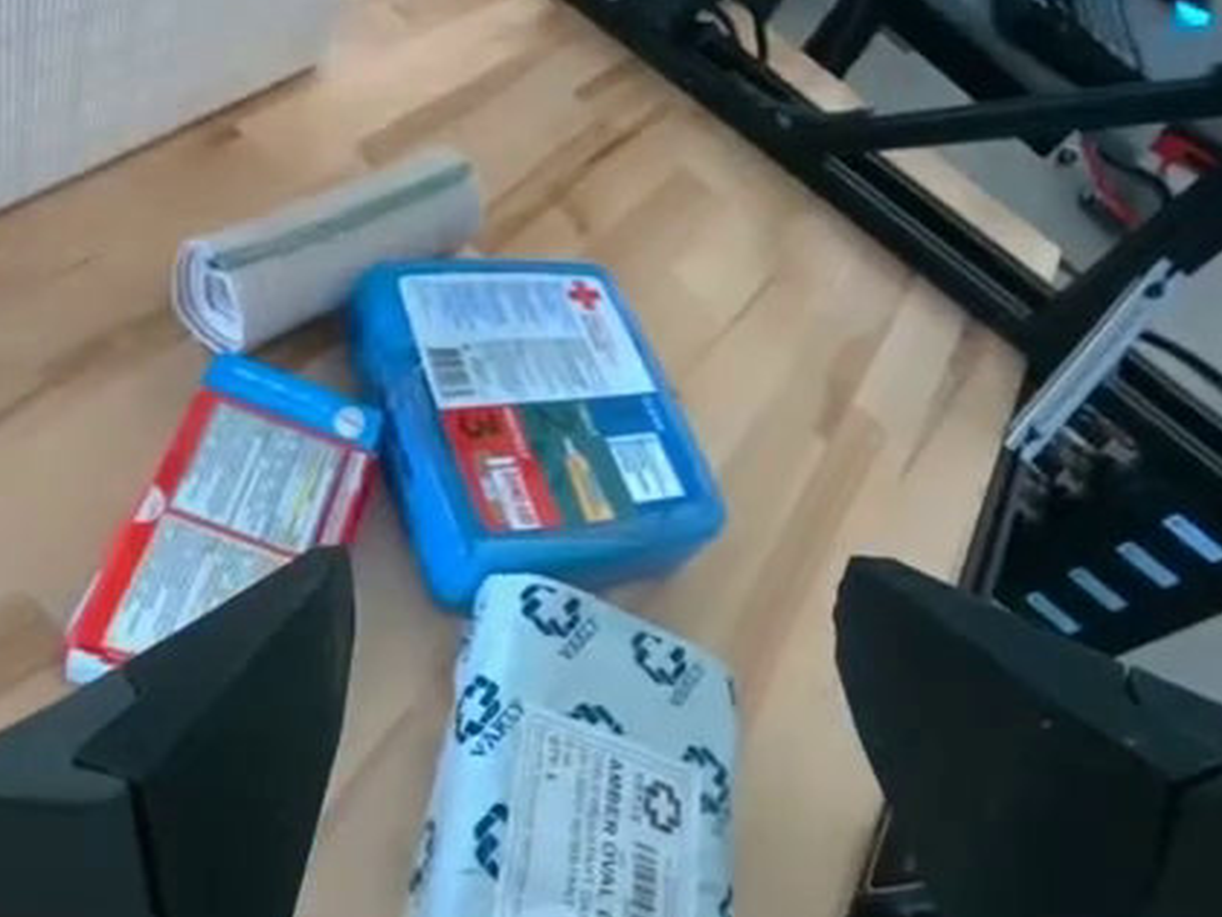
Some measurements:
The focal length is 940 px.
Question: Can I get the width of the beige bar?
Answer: 4.6 centimeters

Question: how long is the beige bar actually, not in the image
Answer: 15.9 centimeters

